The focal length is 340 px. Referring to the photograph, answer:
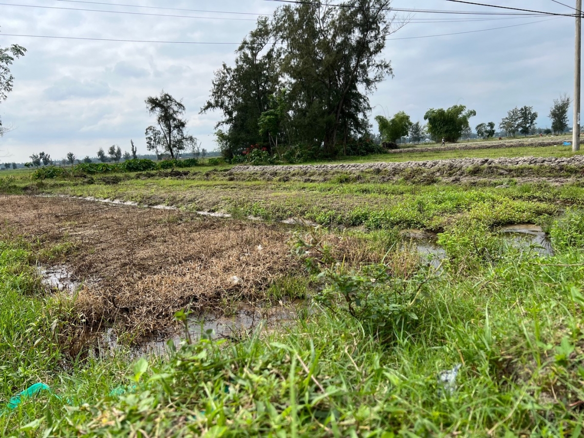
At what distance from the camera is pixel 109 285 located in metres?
3.45

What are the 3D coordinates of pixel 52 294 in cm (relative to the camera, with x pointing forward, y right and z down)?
(328, -231, 73)

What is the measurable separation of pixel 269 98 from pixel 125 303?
82.6 ft

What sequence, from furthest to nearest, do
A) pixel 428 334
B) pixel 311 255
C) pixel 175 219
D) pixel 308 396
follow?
pixel 175 219 → pixel 311 255 → pixel 428 334 → pixel 308 396

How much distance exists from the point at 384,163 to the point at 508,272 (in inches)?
392

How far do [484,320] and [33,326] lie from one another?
3.05 m

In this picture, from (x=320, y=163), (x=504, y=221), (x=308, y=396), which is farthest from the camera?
(x=320, y=163)

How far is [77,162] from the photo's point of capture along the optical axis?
27031 millimetres

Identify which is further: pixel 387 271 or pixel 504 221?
pixel 504 221

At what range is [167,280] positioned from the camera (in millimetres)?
3393

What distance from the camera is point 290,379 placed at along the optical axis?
3.39 ft

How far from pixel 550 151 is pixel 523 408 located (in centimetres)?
1722

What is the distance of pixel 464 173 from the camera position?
372 inches

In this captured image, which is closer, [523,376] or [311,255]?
[523,376]

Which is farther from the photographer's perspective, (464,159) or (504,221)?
(464,159)

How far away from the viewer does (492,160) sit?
1009cm

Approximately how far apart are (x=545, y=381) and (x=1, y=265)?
5095 millimetres

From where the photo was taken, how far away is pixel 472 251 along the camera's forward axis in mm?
3564

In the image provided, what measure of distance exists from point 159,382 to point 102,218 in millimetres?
7064

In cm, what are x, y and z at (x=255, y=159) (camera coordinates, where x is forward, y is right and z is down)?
(2417, -257, -423)

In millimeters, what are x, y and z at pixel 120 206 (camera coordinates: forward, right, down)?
(9492, -4822, -362)

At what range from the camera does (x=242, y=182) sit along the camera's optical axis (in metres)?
13.4

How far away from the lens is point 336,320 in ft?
6.85
